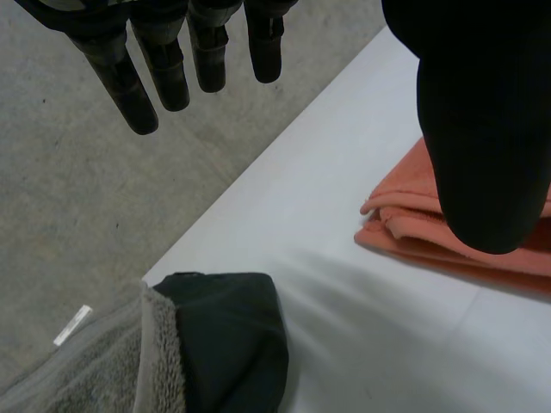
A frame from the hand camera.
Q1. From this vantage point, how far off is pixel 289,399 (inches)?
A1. It's 9.2in away.

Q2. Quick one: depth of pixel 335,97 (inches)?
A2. Roughly 26.3in from the viewpoint.

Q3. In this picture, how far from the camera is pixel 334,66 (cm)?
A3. About 78.4cm from the camera.

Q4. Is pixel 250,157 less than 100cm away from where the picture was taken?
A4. yep

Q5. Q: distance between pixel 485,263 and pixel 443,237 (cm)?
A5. ~2.8cm

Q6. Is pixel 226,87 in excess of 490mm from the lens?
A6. yep

